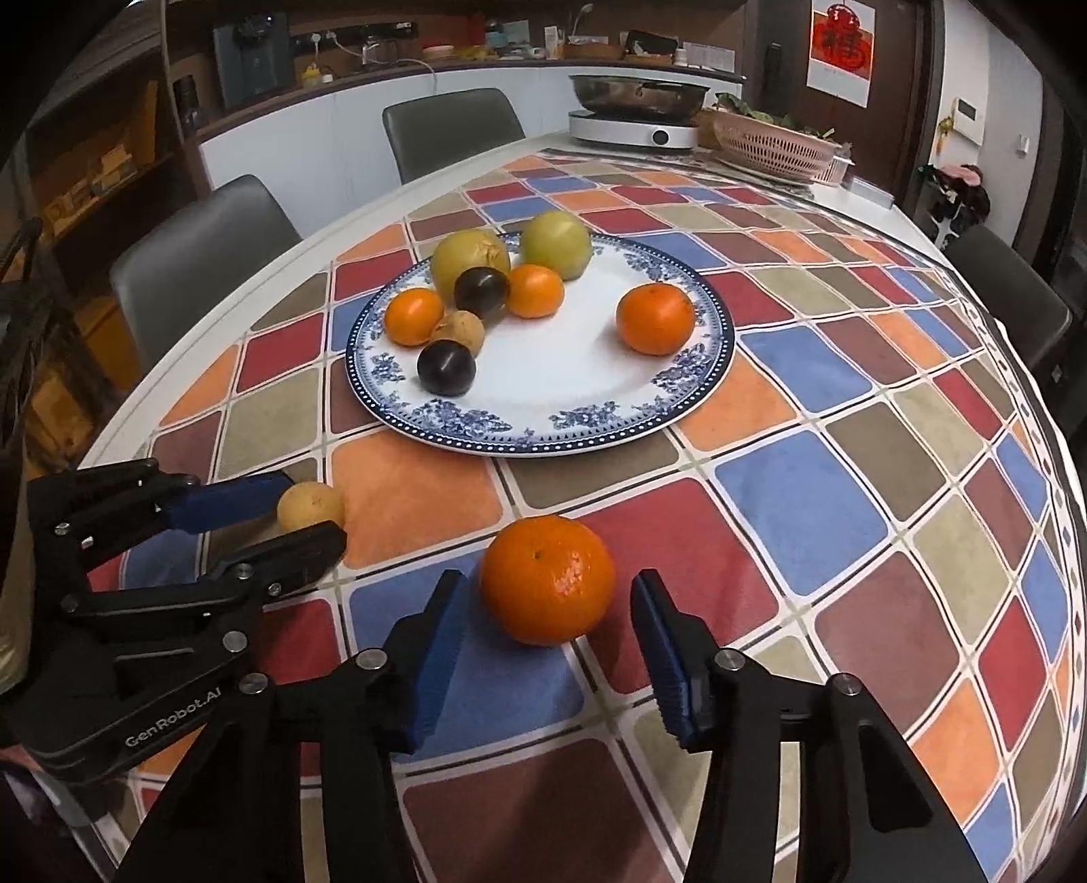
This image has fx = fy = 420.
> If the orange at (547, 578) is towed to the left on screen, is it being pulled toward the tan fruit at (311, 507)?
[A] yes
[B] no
A
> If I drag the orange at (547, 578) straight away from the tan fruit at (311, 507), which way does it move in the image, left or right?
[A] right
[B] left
A
